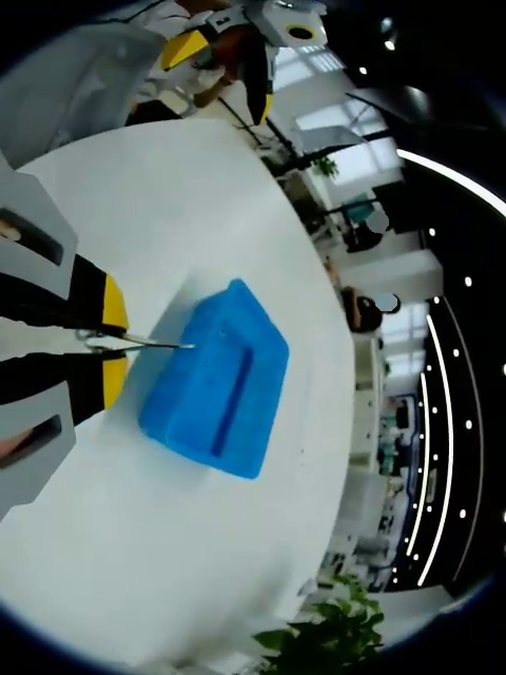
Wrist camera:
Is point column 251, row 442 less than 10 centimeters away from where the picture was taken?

No

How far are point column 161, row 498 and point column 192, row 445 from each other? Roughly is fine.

roughly 6 centimeters

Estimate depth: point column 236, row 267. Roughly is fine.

It's about 32 centimeters away.

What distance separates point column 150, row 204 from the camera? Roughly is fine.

It's 20 centimeters away.

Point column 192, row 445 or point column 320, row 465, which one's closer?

The closer one is point column 192, row 445.

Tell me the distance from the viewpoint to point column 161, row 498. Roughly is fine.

16 centimeters or so.

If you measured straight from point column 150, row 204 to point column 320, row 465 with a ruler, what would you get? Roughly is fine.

Just about 64 centimeters.

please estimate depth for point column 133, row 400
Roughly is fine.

17 centimeters or so.

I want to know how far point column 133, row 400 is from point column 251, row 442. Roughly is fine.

Best guess: 13 centimeters.

